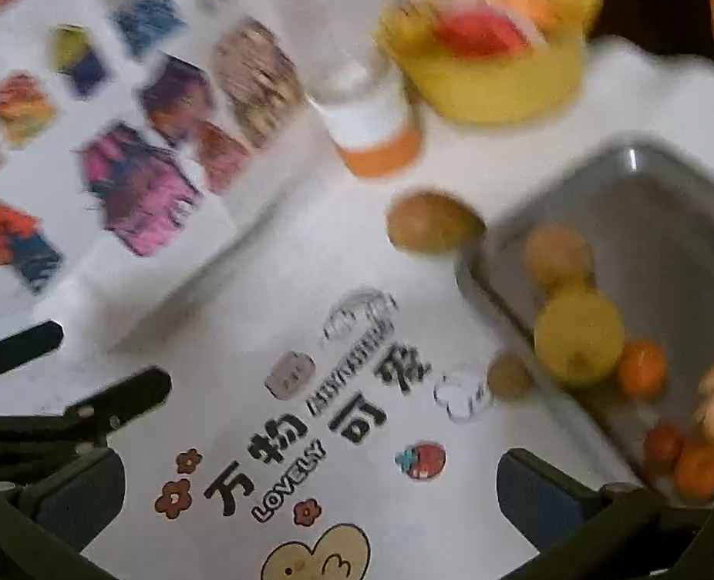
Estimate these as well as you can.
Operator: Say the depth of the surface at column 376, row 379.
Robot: 40.1 cm
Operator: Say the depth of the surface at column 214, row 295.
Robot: 51.4 cm
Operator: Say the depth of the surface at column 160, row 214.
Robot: 45.0 cm
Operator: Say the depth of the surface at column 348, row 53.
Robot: 51.7 cm
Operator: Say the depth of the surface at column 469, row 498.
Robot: 32.0 cm
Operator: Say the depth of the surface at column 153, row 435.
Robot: 43.0 cm
